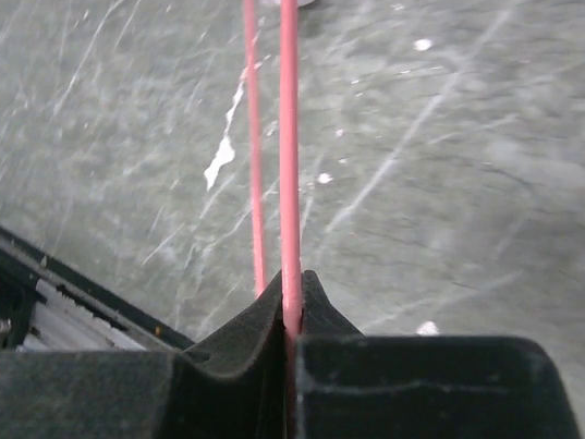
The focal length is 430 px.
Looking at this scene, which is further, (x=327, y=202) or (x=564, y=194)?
(x=327, y=202)

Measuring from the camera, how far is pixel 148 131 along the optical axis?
0.339 meters

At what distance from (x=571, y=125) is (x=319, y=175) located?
0.446ft

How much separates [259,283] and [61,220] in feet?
0.703

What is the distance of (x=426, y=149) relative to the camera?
9.22 inches

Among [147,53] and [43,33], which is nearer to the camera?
[147,53]

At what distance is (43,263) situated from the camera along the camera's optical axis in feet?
1.283

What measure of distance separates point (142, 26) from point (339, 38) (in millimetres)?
179

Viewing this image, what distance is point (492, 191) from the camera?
0.216 metres

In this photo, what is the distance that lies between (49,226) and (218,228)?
18.7cm

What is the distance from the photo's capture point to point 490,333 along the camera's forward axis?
209 millimetres

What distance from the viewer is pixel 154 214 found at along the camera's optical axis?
32.7 centimetres

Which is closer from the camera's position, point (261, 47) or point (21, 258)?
point (261, 47)

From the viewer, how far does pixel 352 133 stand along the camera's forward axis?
0.256 metres

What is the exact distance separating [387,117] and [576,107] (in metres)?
0.095

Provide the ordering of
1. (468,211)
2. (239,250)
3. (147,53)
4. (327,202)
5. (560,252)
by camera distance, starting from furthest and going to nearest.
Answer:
(147,53) > (239,250) > (327,202) > (468,211) > (560,252)

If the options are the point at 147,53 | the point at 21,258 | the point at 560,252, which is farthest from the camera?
the point at 21,258

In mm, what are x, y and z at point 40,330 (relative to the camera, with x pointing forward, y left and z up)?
(377, 217, -96)

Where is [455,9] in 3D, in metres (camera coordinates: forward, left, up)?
(0.234, -0.091, 0.117)

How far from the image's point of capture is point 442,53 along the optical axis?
0.235 m

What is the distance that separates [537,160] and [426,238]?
0.220 ft

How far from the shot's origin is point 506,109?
0.217 m

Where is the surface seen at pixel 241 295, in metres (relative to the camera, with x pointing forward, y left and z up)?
(0.283, 0.033, -0.050)
